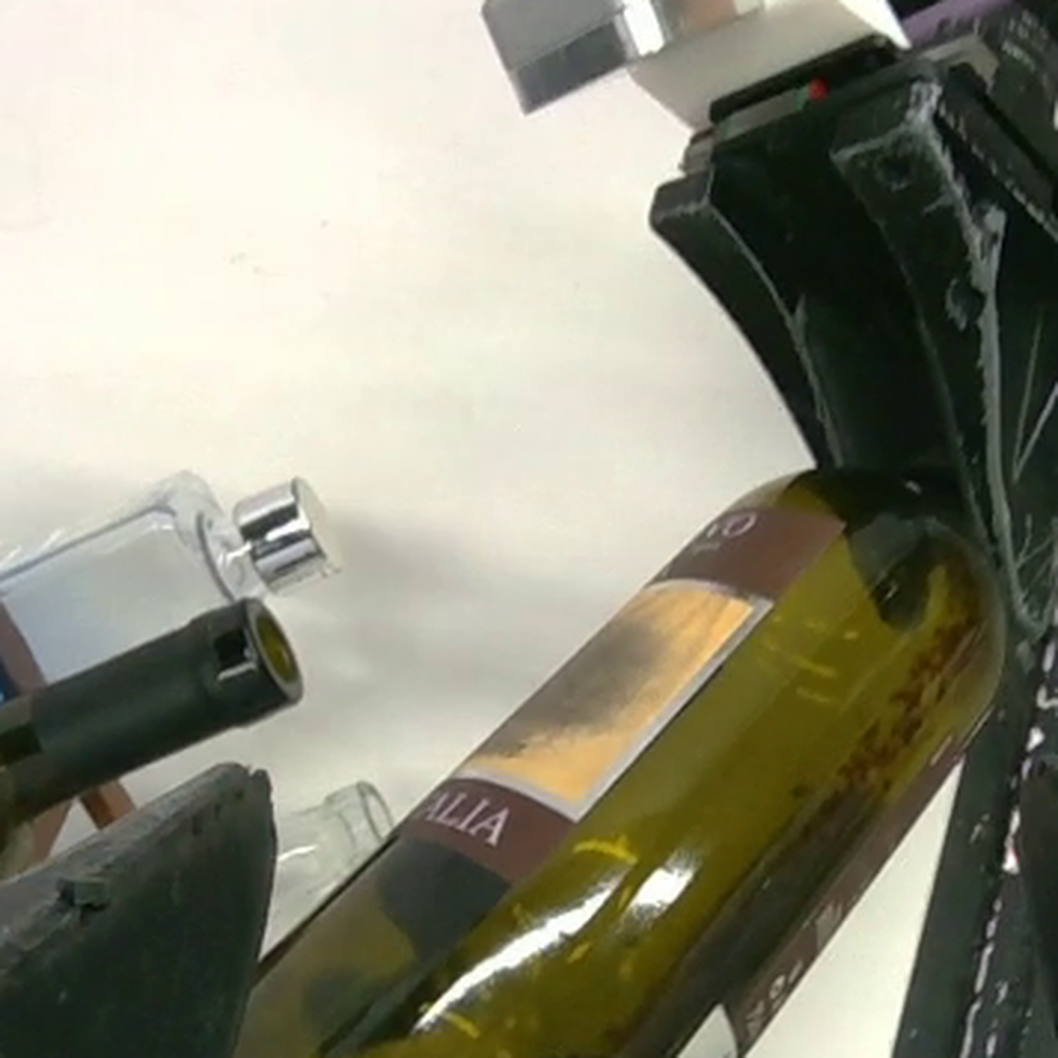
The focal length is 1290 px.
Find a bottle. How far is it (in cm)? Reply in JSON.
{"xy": [512, 1008], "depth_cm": 19.6}
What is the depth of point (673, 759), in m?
0.220
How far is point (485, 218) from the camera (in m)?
0.625
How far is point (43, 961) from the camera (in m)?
0.093
